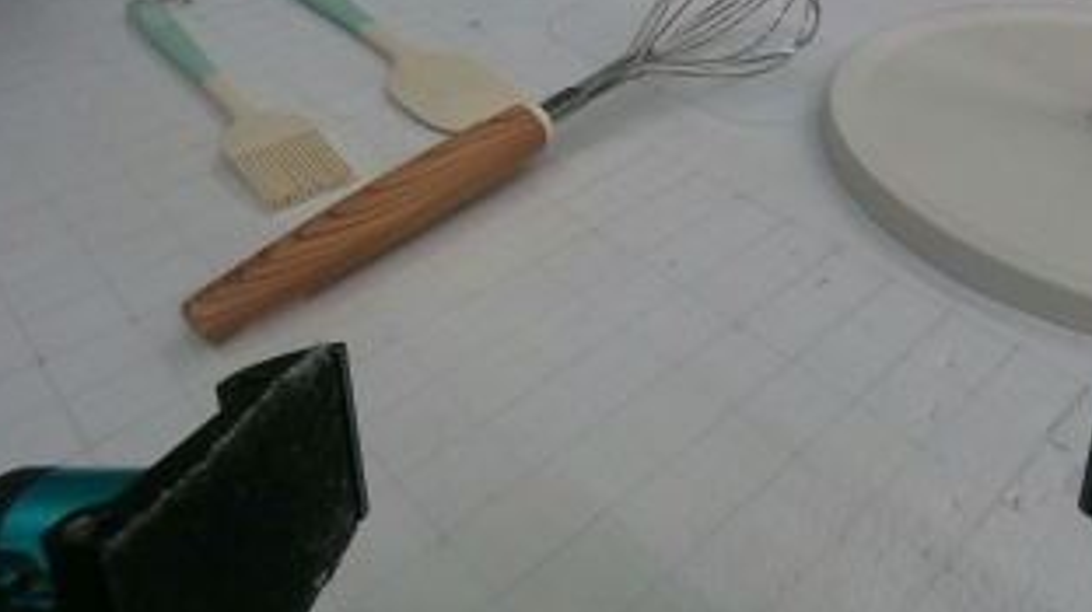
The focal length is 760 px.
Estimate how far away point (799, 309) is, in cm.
21.5
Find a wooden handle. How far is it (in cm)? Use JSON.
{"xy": [397, 208], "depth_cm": 22.2}
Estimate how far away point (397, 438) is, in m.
0.18
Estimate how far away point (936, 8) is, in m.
0.37
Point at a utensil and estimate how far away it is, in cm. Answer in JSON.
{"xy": [278, 148], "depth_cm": 26.0}
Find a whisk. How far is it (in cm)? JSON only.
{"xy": [736, 12], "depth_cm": 36.0}
